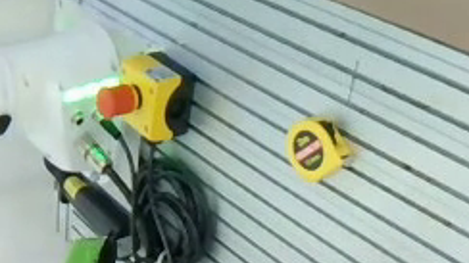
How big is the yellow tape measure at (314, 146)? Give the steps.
True size ≈ 5.9 cm
Opposite edges: (296, 123), (335, 171)
Size in the image = sqrt((335 - 296)^2 + (171 - 123)^2) = 62 px
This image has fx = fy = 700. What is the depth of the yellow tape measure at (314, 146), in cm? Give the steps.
Depth = focal length * true size / size in the image = 700 * 5.9 / 62 = 66.6 cm
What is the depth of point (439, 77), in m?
0.58
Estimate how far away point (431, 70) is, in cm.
58.1
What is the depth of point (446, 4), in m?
0.41
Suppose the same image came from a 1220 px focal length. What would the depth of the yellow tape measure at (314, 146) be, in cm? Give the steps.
Depth = focal length * true size / size in the image = 1220 * 5.9 / 62 = 116.1 cm
